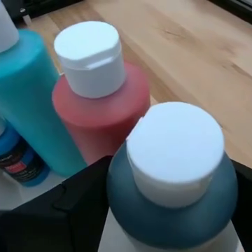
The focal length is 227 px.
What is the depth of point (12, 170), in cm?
19.9
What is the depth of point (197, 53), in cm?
34.5
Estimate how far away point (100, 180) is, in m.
0.084
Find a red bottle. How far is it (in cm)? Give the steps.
Location: (99, 99)
Edges: (56, 110), (133, 65)
Size in pixels = √((133 − 56)² + (110 − 65)²) = 89 px
Physical size ≈ 4.4 cm
Distance = focal length × physical size / size in pixels = 227 × 4.4 / 89 = 11.2 cm
